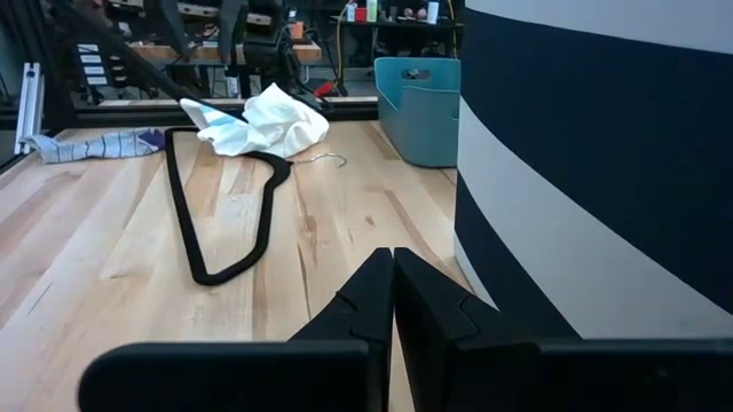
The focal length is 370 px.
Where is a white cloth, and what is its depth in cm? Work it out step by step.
Position in the image: (269, 120)
Opposite edges: (197, 135), (320, 113)
Span in the image = √((320 - 197)² + (135 - 113)²) = 125 px
True span ≈ 19.2 cm
Depth = focal length · true span / span in the image = 370 · 19.2 / 125 = 56.8 cm
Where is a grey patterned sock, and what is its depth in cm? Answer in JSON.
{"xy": [93, 145], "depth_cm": 54.7}
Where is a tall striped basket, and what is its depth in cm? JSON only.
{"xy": [596, 172], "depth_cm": 14.5}
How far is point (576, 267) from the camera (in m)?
0.167
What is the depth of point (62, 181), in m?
0.474
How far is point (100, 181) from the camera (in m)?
0.481
